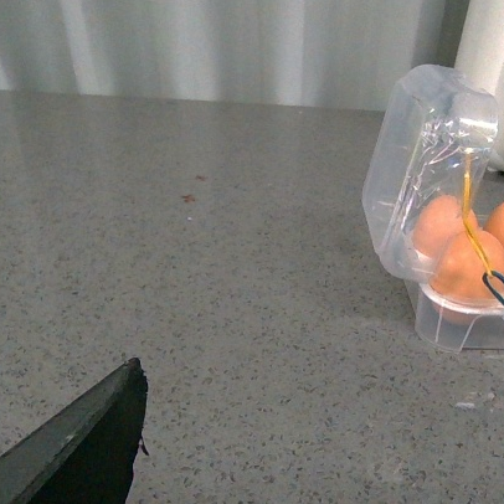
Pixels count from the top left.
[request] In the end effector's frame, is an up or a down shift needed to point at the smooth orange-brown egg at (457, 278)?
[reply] down
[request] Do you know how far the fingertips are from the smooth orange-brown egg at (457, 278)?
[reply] 6.8 inches
